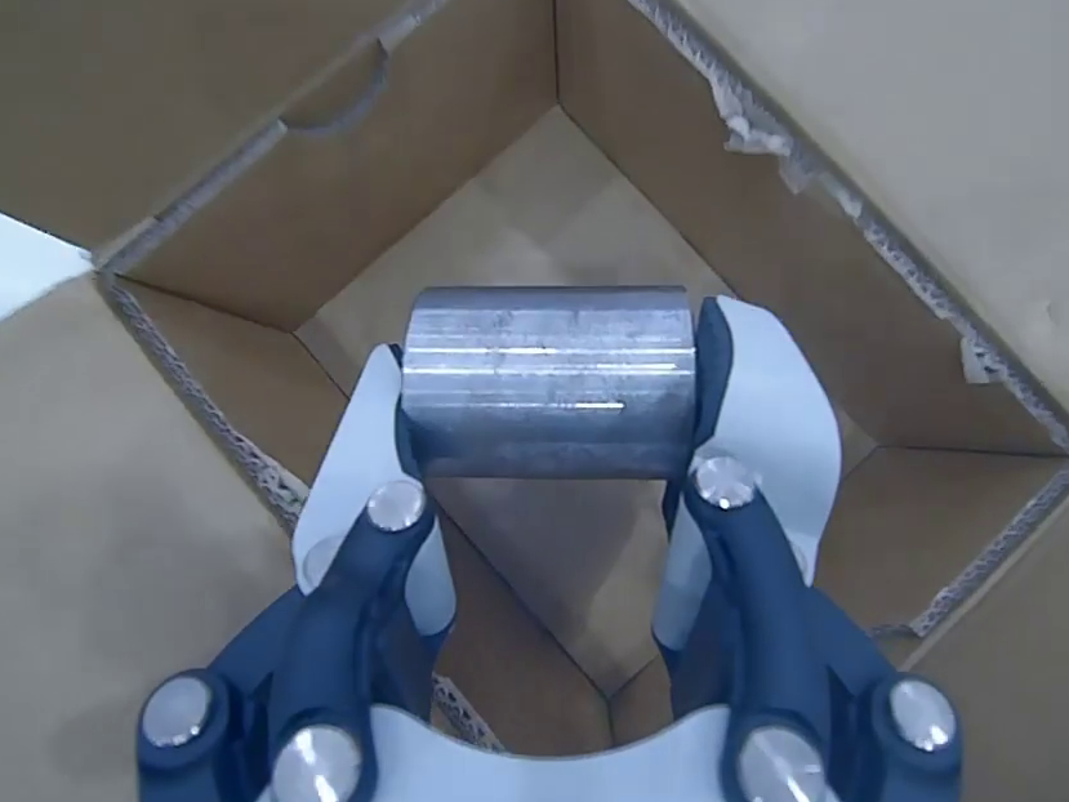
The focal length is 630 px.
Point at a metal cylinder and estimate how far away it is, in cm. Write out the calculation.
Position in the image: (513, 379)
Edge pixels: (548, 288), (548, 477)
Apparent size = 477 - 288 = 189 px
Actual size ~ 3.5 cm
Distance from the camera = focal length * actual size / apparent size = 630 * 3.5 / 189 = 11.7 cm
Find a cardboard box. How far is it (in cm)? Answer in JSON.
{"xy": [250, 7], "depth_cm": 19.4}
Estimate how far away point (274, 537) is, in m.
0.210
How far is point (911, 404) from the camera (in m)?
0.296
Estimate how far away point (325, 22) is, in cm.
21.8
